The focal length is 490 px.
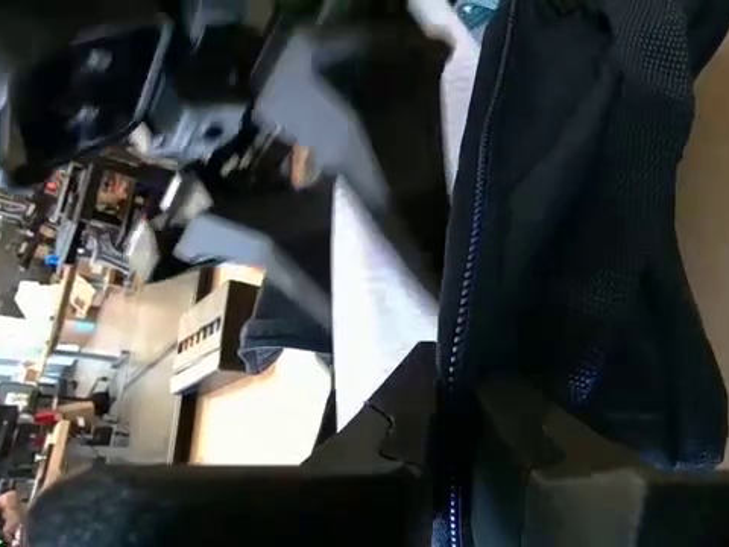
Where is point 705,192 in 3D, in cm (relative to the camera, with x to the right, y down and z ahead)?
(14.0, -3.4, 19.2)

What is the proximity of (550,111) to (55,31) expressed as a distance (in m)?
0.110

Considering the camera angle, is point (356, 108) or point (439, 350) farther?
point (356, 108)

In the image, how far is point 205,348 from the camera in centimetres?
55.8

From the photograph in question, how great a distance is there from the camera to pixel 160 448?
3426 mm

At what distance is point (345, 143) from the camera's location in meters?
0.126

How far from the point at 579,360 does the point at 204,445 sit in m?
0.580

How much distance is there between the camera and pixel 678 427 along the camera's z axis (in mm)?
119

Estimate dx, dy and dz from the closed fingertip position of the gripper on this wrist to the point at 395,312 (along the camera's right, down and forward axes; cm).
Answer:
(-1.0, -1.0, 2.2)

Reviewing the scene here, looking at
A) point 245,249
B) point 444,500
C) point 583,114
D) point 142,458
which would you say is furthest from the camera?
point 142,458

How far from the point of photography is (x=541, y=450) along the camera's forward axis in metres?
0.060

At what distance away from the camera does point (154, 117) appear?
0.519 feet

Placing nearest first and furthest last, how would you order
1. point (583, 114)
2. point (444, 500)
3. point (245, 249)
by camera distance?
1. point (444, 500)
2. point (583, 114)
3. point (245, 249)

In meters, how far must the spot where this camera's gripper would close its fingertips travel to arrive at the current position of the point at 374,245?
0.042

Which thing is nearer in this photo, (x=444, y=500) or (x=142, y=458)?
(x=444, y=500)

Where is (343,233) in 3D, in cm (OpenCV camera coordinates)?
(-0.6, -1.1, 14.2)

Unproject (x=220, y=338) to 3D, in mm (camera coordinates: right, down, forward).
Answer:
(-148, 67, 521)

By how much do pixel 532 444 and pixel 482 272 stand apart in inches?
1.49

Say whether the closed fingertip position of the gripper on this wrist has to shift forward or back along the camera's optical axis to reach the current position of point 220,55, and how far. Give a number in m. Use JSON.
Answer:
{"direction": "forward", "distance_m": 0.038}

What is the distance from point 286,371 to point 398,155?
367 mm

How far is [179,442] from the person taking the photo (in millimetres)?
630

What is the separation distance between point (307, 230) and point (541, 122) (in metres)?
0.086

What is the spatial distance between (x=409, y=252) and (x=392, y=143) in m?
0.029

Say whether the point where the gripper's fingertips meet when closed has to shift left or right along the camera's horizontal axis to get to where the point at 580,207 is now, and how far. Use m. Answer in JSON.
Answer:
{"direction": "right", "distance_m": 0.031}

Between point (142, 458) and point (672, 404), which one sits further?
point (142, 458)

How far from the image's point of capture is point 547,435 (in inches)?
2.48

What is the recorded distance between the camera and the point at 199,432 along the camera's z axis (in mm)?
627
